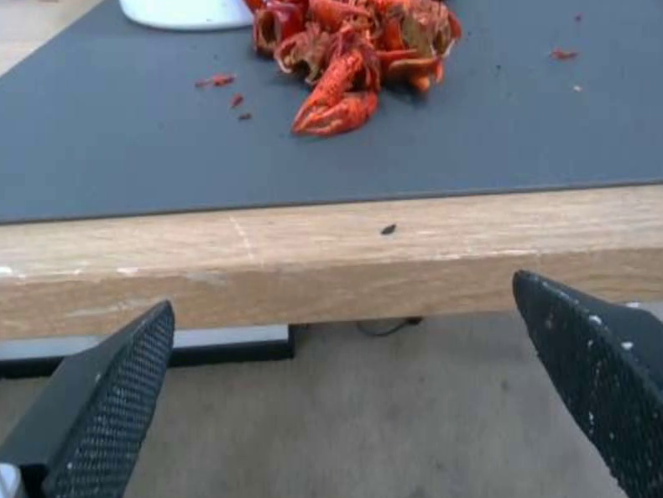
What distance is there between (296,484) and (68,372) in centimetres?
86.0

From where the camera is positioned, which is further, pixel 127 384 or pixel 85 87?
pixel 85 87

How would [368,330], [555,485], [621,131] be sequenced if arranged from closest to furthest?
[621,131] → [555,485] → [368,330]

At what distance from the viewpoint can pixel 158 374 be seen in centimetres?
10.7

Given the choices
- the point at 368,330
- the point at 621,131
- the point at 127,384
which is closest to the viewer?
the point at 127,384

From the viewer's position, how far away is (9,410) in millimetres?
970

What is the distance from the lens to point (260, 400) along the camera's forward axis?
1.003 m

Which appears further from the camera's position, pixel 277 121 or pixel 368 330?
pixel 368 330

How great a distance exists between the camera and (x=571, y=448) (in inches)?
37.93

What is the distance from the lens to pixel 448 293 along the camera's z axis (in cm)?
15.2

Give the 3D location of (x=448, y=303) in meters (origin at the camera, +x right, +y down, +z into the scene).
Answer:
(0.043, 0.015, 0.154)

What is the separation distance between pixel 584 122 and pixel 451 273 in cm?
12.2

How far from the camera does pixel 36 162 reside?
0.188m

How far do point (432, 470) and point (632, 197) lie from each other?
2.738 feet

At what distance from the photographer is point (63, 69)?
0.280 metres

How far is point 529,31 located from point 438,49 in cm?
13.7

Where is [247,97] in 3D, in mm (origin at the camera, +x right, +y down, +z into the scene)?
(-49, -66, 238)

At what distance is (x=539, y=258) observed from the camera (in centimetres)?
14.9

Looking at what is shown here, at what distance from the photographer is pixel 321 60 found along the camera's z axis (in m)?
0.239

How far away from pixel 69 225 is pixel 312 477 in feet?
2.694

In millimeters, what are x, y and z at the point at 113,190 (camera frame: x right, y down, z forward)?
(-93, -19, 171)

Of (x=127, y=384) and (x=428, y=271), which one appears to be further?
(x=428, y=271)

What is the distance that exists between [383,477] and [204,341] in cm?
51.3
